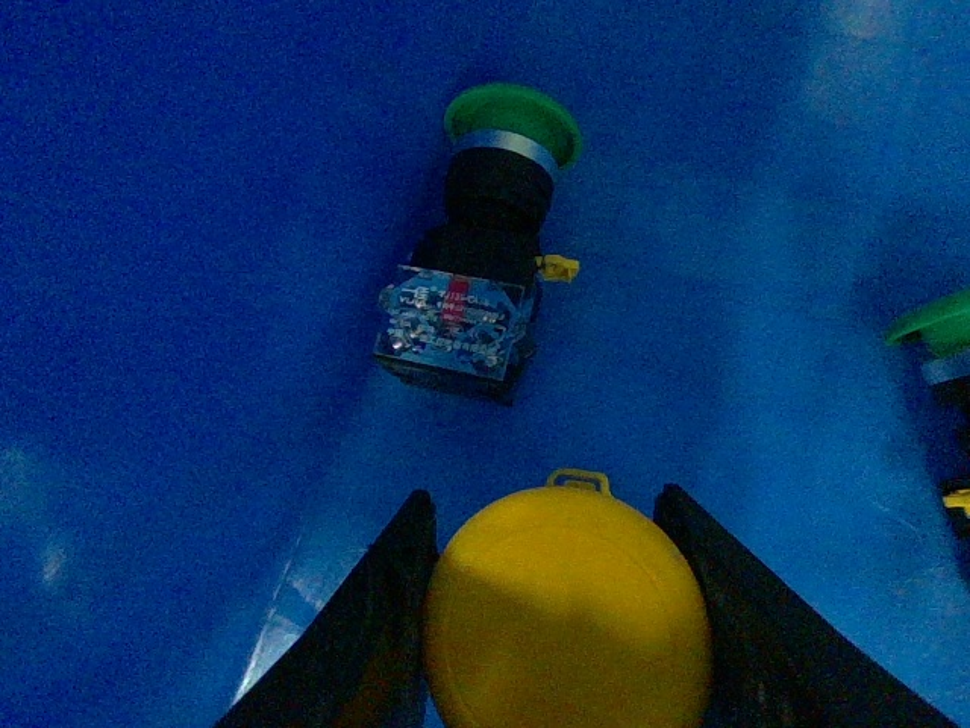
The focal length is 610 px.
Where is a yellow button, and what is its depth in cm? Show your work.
Position in the image: (569, 608)
Opposite edges: (425, 598), (704, 598)
Apparent size = 704 - 425 = 279 px
Actual size ≈ 3.6 cm
Distance = focal length · actual size / apparent size = 610 · 3.6 / 279 = 7.9 cm
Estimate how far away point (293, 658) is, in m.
0.063
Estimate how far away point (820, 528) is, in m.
0.157
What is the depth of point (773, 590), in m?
0.073
